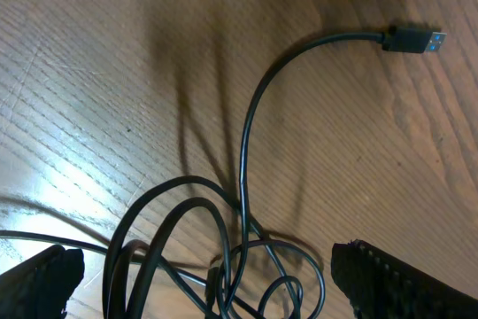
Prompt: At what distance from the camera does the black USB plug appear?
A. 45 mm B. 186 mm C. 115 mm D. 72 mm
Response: B

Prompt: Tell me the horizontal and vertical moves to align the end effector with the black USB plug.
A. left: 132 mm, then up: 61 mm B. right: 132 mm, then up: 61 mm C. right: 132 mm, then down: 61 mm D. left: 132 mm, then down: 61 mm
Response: B

